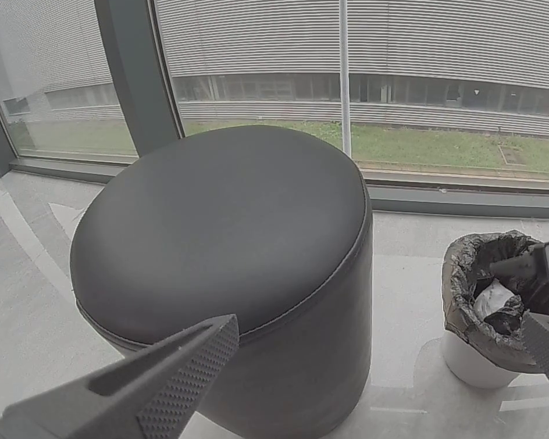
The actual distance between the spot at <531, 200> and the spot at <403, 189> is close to 0.42 meters.
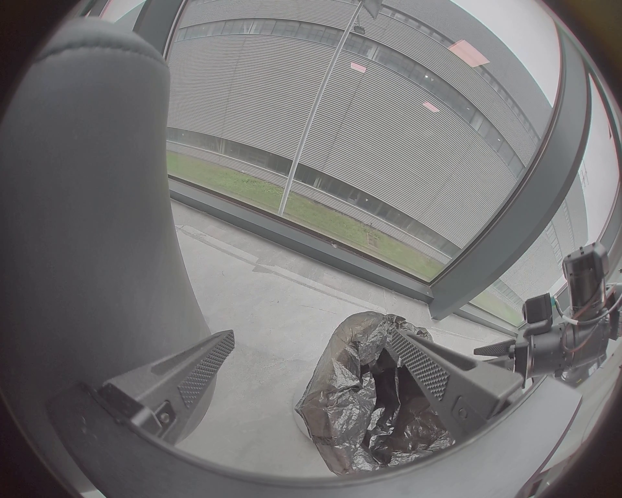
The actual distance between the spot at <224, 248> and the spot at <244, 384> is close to 0.39 meters.
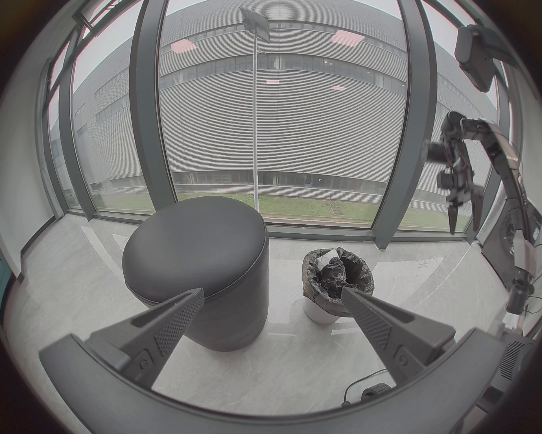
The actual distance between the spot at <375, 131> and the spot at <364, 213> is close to 0.51 meters.
